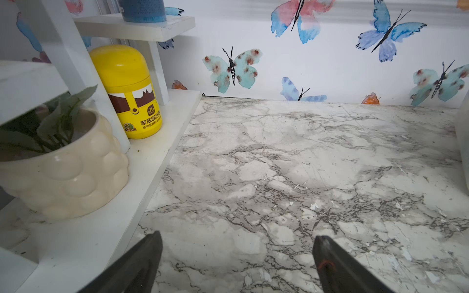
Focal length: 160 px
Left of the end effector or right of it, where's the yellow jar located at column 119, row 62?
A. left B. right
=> A
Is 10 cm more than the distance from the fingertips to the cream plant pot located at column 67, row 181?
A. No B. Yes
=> A
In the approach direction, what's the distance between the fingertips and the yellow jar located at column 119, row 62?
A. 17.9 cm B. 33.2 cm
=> A
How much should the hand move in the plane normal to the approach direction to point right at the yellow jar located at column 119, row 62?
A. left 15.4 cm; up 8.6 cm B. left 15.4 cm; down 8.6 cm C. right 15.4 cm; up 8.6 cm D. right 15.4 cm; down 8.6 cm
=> A
